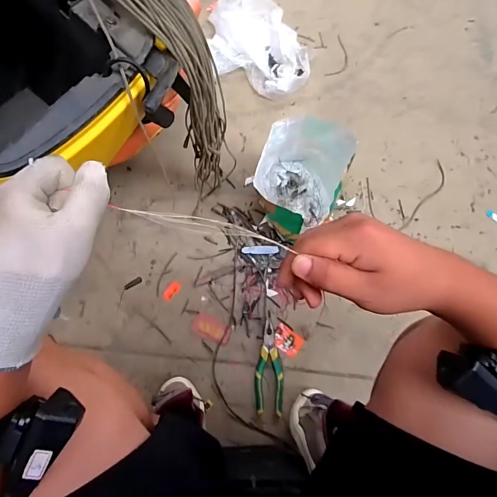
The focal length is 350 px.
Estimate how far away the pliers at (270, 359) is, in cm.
80.3
